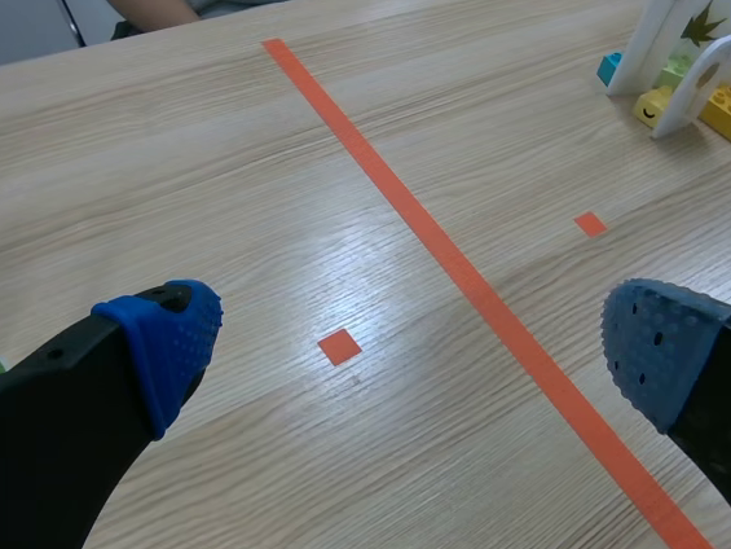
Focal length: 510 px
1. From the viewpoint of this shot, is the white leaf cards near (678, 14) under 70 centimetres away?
yep
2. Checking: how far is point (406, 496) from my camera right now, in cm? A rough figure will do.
26 centimetres
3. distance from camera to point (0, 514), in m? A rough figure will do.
0.06 metres
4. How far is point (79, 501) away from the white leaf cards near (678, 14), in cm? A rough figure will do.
52 centimetres
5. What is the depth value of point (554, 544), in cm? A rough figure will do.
25 centimetres
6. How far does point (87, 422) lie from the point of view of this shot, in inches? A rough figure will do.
3 inches
